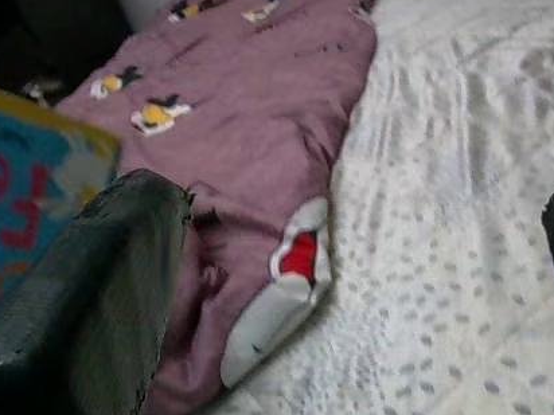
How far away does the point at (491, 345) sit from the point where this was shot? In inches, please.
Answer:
11.3
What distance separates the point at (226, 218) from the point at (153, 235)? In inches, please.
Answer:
13.4
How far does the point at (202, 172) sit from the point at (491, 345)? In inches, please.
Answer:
13.3
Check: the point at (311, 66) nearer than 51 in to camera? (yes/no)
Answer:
yes
